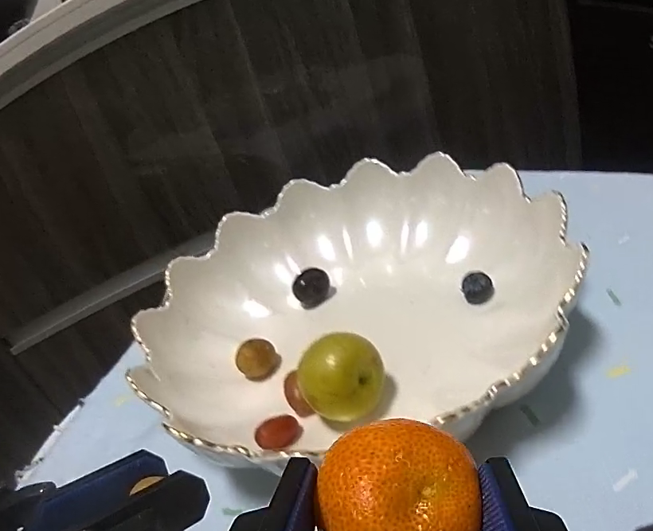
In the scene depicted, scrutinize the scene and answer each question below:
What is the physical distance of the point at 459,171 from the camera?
36.2cm

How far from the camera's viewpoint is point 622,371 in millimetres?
233

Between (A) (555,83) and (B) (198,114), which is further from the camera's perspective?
(A) (555,83)

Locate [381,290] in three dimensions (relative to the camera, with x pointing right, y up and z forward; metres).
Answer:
(0.041, -0.019, 0.360)

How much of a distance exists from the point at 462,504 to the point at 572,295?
154mm

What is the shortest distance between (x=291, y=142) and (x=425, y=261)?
35.3cm

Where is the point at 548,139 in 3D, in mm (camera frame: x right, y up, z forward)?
(345, 212, 712)

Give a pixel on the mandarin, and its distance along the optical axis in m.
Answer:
(400, 502), 0.096 m

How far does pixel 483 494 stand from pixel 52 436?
0.38 metres

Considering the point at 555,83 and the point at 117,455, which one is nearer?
the point at 117,455

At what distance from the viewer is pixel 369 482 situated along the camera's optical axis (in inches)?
3.91

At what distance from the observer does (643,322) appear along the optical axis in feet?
0.84

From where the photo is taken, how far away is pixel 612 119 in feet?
1.89

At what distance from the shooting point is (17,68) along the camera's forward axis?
510mm

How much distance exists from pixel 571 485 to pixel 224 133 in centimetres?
57.3

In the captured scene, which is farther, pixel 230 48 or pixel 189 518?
pixel 230 48

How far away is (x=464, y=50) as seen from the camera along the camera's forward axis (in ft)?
2.05

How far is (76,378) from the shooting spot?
29.60 inches
